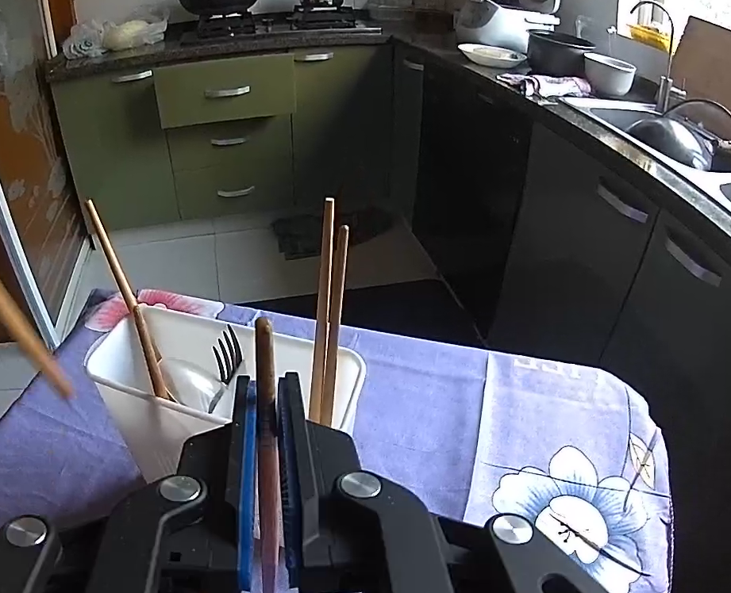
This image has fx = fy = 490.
- What's the camera depth reading for the purple floral cloth @ (525, 419)? Answer in inches. No need to be exact. Answer in JSON.
- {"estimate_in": 17}
- is the camera less than 6 inches away from pixel (377, 462)
Answer in JSON.
- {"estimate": false}
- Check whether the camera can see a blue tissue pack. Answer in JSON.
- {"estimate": false}
- Is there a fork in view? Answer in JSON.
- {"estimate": true}
